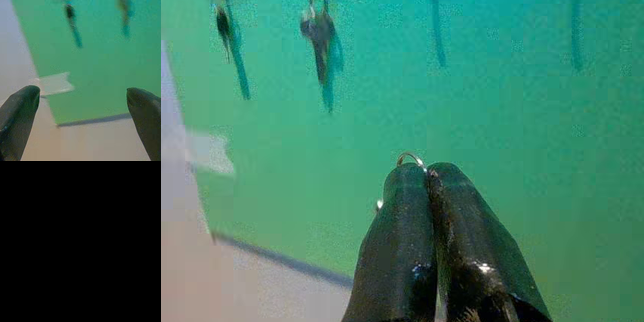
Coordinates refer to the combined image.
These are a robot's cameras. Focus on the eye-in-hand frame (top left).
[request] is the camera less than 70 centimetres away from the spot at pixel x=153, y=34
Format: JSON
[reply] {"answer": true}
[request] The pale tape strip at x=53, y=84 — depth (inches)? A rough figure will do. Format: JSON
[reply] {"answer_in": 12}
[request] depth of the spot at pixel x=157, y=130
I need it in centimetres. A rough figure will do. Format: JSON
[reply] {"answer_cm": 7}
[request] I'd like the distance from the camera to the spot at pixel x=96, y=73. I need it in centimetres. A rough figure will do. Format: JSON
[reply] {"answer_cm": 30}
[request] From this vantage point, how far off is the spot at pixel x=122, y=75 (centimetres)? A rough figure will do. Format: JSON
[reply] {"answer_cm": 31}
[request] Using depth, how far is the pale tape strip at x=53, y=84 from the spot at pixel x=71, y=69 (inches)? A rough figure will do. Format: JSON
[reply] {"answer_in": 2}
